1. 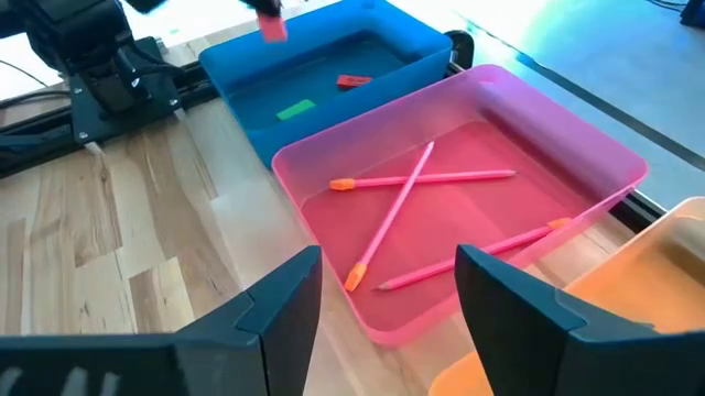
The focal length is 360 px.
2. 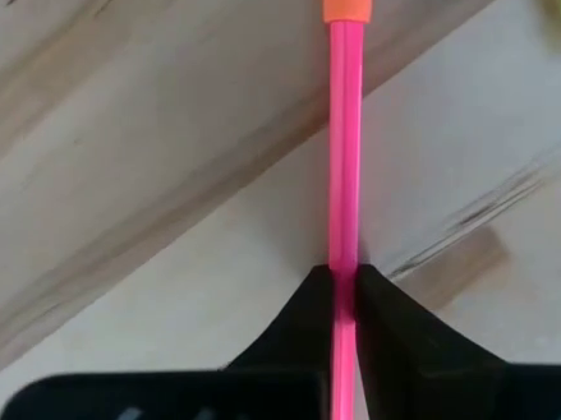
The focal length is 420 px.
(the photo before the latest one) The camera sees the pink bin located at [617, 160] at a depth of 292 mm.
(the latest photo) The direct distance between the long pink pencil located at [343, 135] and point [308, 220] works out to 22 mm.
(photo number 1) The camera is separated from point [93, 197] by 387 mm.
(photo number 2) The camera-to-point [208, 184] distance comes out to 102 mm.
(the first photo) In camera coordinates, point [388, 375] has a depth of 259 mm.
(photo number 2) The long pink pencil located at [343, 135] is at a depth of 93 mm.
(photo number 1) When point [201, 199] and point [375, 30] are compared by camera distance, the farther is point [375, 30].
